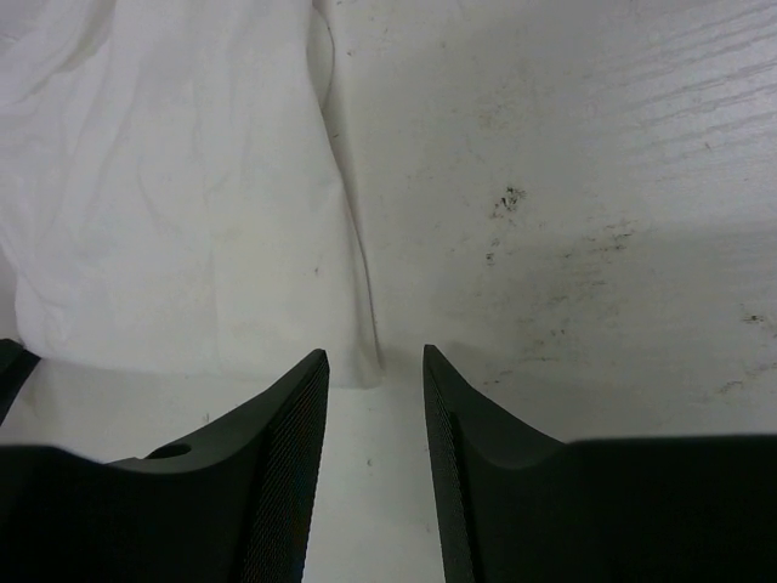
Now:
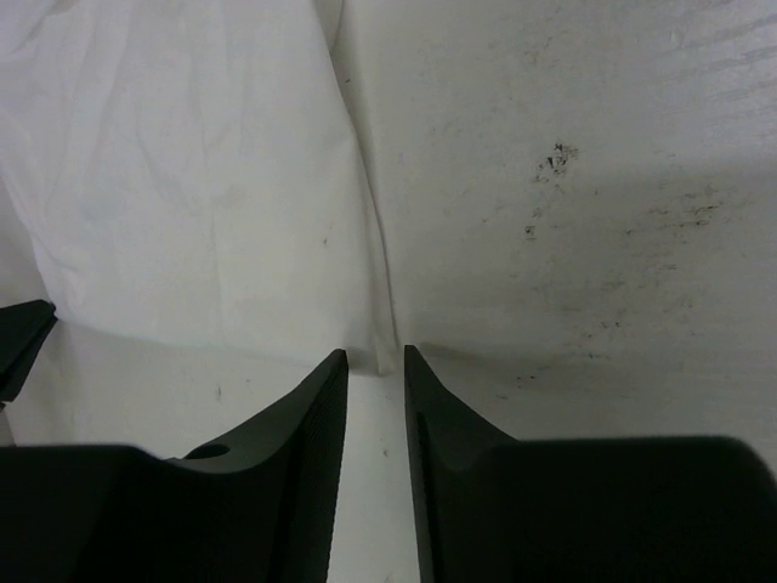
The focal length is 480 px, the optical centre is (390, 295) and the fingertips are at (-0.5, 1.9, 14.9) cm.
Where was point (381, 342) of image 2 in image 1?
[364, 356]
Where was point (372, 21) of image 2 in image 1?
[357, 88]
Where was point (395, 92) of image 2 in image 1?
[376, 146]
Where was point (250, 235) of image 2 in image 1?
[247, 267]
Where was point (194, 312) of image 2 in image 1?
[188, 340]
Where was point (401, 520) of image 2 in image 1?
[384, 525]
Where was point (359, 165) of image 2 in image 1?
[346, 206]
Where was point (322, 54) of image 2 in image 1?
[315, 112]
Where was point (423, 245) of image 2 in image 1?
[401, 272]
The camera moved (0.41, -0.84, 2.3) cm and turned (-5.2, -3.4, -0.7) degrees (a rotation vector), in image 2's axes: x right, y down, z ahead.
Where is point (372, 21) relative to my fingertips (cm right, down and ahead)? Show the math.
In image 1: (357, 88)
Lens distortion: small
Corrected for the turn = (357, 88) rotated by (5.2, 3.4, 0.7) degrees = (388, 34)
Parallax in x = 388 − 372 = 16 px
Pixels from centre = 388 − 390 = -2 px
Depth = (focal length × move right − pixels from centre × move ahead) ÷ parallax = (480 × 0.41 − (-2) × 2.3) ÷ 16 = (196.8 − (-4.6)) ÷ 16 = 201.4 ÷ 16 = 12.6 cm
Right of the camera = (x − centre x) × depth ÷ focal length = (372 − 390) × 12.6 ÷ 480 = -0.5 cm
Down from the camera = (y − centre y) × depth ÷ focal length = (21 − 295) × 12.6 ÷ 480 = -7.2 cm
Offset = (right, down, depth) − fingertips = (-0.5, -7.2, 12.6) − (-0.5, 1.9, 14.9) = (0.0, -9.1, -2.3) cm
Would the fingertips close on that exact spot? no
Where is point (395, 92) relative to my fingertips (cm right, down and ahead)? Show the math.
In image 1: (376, 146)
Lens distortion: small
Corrected for the turn = (376, 146) rotated by (5.2, 3.4, 0.7) degrees = (407, 97)
Parallax in x = 407 − 395 = 12 px
Pixels from centre = 407 − 390 = 17 px
Depth = (focal length × move right − pixels from centre × move ahead) ÷ parallax = (480 × 0.41 − 17 × 2.3) ÷ 12 = (196.8 − 39.1) ÷ 12 = 157.7 ÷ 12 = 13.1 cm
Right of the camera = (x − centre x) × depth ÷ focal length = (395 − 390) × 13.1 ÷ 480 = 0.1 cm
Down from the camera = (y − centre y) × depth ÷ focal length = (92 − 295) × 13.1 ÷ 480 = -5.5 cm
Offset = (right, down, depth) − fingertips = (0.1, -5.5, 13.1) − (-0.5, 1.9, 14.9) = (0.6, -7.4, -1.8) cm
Would the fingertips close on that exact spot? no
